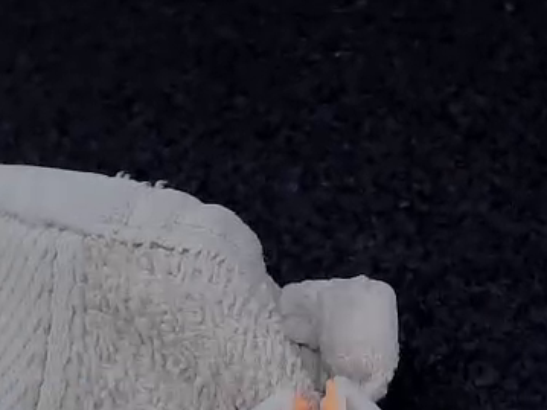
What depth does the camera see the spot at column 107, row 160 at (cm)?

approx. 14.6 cm

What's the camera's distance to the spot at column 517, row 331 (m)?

approx. 0.119 m

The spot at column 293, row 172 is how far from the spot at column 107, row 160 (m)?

approx. 0.033 m

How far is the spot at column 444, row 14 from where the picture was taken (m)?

approx. 0.150 m

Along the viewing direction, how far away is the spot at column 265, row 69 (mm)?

approx. 150 mm

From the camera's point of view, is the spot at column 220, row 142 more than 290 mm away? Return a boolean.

false

